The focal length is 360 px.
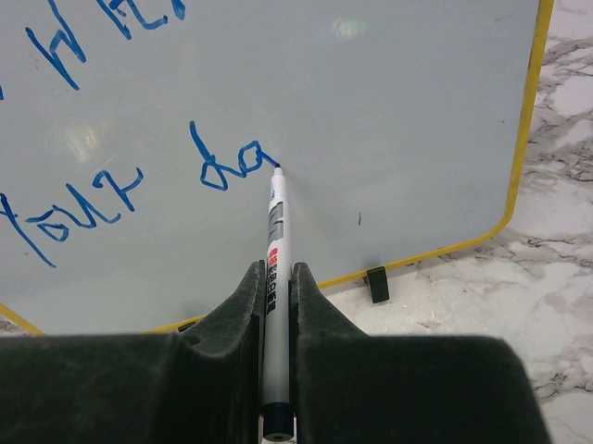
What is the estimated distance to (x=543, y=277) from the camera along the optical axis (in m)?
0.264

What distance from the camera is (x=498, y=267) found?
0.894 ft

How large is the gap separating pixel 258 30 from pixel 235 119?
0.135 feet

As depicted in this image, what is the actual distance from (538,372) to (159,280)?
26.2cm

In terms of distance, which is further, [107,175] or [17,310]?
[17,310]

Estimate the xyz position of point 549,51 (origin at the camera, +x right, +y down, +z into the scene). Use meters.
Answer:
(0.239, -0.165, 0.342)

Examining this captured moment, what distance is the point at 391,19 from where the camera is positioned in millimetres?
153

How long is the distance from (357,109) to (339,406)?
165mm

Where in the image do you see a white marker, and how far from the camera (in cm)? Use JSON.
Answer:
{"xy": [275, 231], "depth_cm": 15.4}

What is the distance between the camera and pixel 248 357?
0.081 metres

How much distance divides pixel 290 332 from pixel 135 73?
0.129 metres

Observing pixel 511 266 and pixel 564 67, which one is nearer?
pixel 511 266

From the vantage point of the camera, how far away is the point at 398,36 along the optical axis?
158mm

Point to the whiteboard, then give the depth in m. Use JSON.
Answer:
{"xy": [398, 101], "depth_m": 0.177}

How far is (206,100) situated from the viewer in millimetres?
166

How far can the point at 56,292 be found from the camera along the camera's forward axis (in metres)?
0.237

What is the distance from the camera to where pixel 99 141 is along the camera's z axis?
173mm

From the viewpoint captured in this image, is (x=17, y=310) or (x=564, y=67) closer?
(x=17, y=310)

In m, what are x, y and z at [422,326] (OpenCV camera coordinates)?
(0.090, 0.075, 0.265)
